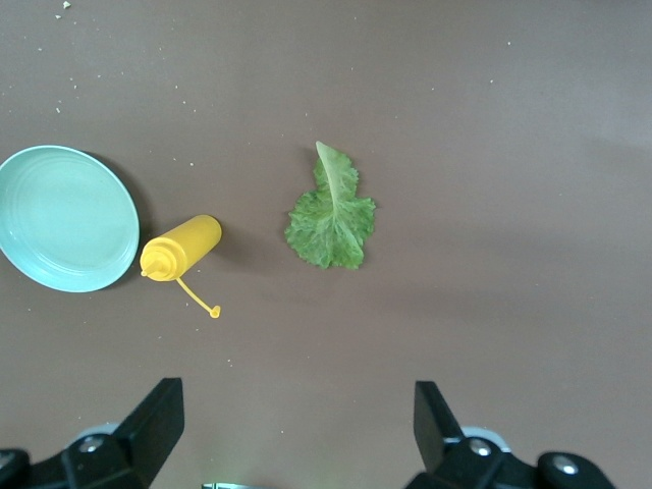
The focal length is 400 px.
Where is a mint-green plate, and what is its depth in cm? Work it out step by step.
Location: (68, 218)
Endpoints: (69, 149), (69, 291)
Size in the image = 291 - 149 = 142 px
Real size: about 19.7 cm
Depth = focal length * real size / size in the image = 400 * 19.7 / 142 = 55.5 cm
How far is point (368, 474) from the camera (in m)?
0.660
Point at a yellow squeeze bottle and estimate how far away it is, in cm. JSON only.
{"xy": [170, 254], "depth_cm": 39.8}
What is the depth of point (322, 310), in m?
0.573
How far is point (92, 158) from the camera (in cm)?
49.4
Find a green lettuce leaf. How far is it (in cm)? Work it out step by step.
Location: (331, 221)
Endpoints: (315, 264), (353, 167)
Size in the image = sqrt((353 - 315)^2 + (264 - 167)^2) = 104 px
Real size: about 14.0 cm
Depth = focal length * real size / size in the image = 400 * 14.0 / 104 = 53.8 cm
